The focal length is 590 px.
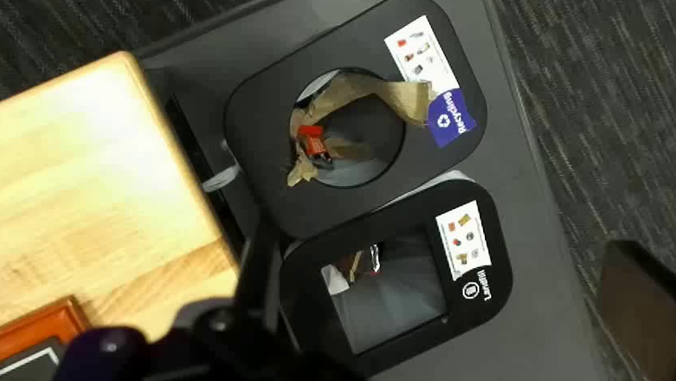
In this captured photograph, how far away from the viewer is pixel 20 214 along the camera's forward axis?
0.433m

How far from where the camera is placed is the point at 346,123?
40.00 inches

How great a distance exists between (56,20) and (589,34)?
4.502 feet

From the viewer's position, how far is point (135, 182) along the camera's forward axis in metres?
0.444

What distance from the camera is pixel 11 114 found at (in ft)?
1.381

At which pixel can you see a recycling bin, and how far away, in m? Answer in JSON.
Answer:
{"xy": [267, 108], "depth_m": 0.978}

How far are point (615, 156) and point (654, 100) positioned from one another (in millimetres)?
197

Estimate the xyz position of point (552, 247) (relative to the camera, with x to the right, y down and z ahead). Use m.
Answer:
(0.629, 0.167, 1.736)

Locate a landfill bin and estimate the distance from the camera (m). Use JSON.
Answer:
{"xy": [485, 293], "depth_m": 1.094}

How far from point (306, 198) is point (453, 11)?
0.783m

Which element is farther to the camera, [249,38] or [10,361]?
[249,38]

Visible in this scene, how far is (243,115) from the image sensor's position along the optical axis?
982mm

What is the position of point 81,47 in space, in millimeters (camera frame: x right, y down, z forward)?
(-596, -333, 1375)

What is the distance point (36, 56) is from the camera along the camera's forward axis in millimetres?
1356

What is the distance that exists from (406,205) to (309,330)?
0.958 feet

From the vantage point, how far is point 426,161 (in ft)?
3.299

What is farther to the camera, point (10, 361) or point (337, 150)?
point (337, 150)

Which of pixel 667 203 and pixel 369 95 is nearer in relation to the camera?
pixel 369 95

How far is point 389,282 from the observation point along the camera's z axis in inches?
44.40
